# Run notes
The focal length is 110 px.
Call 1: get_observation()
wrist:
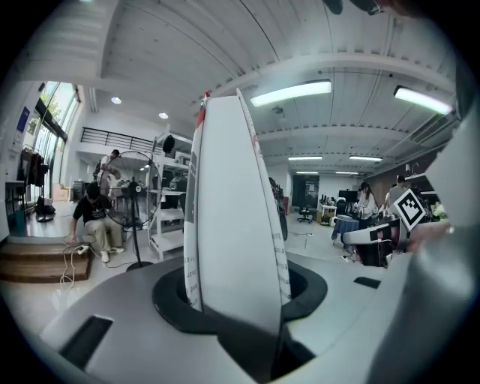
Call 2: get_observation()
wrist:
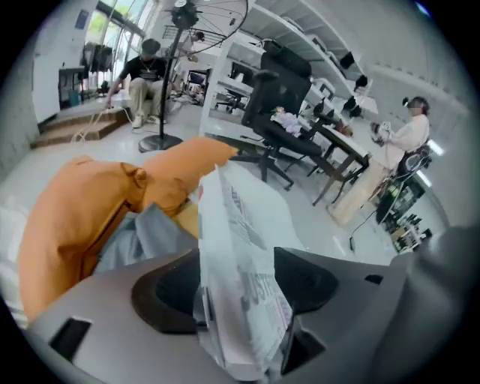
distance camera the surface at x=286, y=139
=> 0.56m.
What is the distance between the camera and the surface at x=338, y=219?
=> 0.92m.
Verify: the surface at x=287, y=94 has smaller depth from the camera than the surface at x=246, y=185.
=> No.
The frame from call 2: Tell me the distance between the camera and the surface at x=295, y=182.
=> 1.21m.
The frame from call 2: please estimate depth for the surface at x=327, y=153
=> 1.18m.
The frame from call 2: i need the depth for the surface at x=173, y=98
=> 1.14m.
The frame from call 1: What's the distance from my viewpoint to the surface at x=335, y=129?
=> 2.16m.
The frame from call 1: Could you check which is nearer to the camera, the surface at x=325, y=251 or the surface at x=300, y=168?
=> The surface at x=325, y=251.
